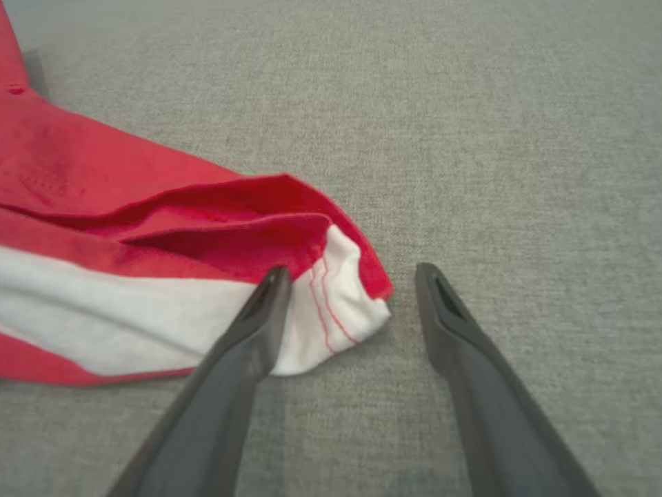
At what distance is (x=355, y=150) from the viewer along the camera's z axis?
0.132 m

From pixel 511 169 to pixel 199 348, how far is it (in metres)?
0.117

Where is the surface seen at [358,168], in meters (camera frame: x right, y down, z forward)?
(0.011, -0.030, 0.127)

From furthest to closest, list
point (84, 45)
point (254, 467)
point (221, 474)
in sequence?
point (84, 45), point (254, 467), point (221, 474)

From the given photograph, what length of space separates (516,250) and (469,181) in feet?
0.099

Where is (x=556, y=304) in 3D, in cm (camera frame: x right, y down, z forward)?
(6.4, 1.6, 9.5)

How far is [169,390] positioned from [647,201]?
160mm

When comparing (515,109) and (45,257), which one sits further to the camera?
(515,109)

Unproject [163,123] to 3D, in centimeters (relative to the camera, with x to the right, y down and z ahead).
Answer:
(-7.4, -5.5, 15.2)

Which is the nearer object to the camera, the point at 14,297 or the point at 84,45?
the point at 14,297

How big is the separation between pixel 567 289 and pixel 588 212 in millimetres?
31

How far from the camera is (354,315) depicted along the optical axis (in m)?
0.087

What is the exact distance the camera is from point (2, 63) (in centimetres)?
15.3

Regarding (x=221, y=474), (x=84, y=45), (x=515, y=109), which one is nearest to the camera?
(x=221, y=474)

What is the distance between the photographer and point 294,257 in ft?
0.333

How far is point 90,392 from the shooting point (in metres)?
0.096

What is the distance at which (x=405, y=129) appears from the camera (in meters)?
0.136

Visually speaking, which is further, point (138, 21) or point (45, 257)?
point (138, 21)

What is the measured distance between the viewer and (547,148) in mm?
124

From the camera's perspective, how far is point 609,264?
9.9cm

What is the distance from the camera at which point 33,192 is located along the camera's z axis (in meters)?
0.105

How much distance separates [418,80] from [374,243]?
9.0 centimetres

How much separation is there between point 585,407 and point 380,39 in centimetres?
18.1
